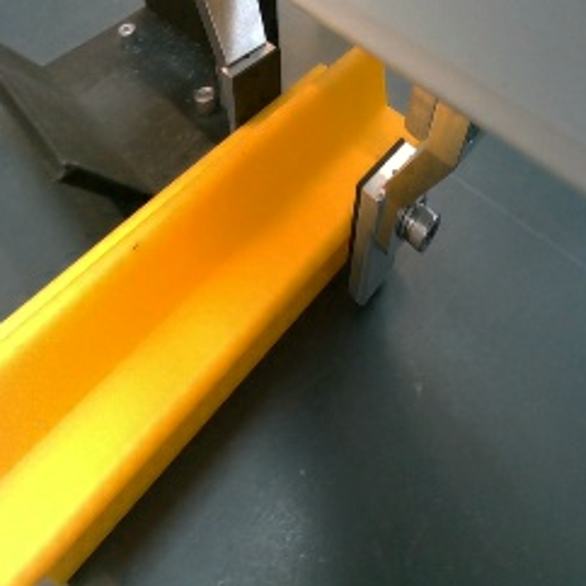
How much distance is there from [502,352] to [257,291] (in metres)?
0.086

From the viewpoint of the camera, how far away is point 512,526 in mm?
107

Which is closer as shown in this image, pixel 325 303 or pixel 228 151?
pixel 228 151

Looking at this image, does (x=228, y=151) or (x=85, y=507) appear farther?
(x=228, y=151)

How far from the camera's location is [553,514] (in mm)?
107

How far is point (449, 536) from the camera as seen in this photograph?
0.106 meters

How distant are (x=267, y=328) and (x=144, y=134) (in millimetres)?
115

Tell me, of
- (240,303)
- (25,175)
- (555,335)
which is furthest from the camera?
(25,175)

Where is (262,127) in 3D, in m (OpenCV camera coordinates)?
(-0.010, -0.040, 0.120)

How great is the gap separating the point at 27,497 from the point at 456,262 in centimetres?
14.8

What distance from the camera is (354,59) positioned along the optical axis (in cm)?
13.5

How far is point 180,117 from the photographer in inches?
7.31

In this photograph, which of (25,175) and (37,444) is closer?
(37,444)

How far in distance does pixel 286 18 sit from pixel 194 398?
0.207m

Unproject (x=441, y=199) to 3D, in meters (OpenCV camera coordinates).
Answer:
(0.065, -0.030, 0.164)

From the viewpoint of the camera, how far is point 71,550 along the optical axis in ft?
0.298

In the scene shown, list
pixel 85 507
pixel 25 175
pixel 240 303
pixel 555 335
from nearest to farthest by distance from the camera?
pixel 85 507 → pixel 240 303 → pixel 555 335 → pixel 25 175

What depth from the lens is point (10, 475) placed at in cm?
9.2

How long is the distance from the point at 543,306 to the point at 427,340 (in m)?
0.045

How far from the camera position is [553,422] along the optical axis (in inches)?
4.68

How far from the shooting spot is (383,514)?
11.0 centimetres

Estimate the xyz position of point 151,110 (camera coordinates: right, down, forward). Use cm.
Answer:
(-7.2, -6.9, 18.9)

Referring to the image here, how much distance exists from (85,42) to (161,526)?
0.711 ft
